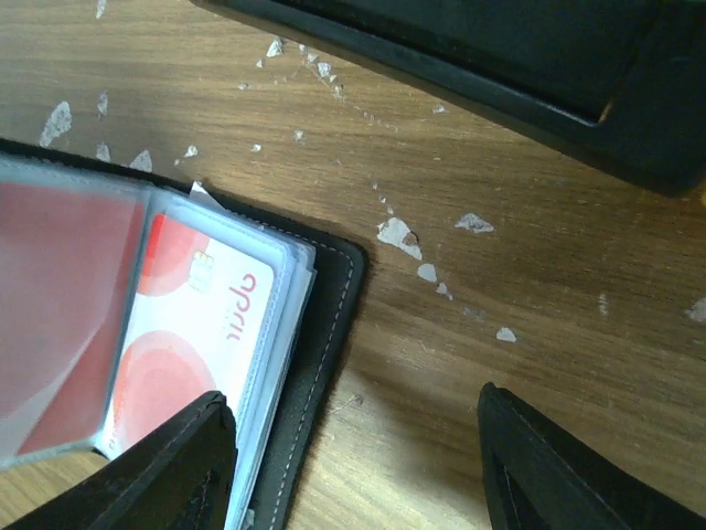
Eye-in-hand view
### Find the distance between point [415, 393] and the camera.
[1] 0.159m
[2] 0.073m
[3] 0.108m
3

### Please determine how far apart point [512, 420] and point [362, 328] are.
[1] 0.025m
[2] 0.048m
2

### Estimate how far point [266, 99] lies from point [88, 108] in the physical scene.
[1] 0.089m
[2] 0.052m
1

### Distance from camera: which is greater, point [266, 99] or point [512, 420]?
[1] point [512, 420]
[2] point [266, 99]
2

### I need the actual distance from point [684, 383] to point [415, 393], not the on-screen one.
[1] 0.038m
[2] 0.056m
2

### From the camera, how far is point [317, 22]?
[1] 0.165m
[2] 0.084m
2

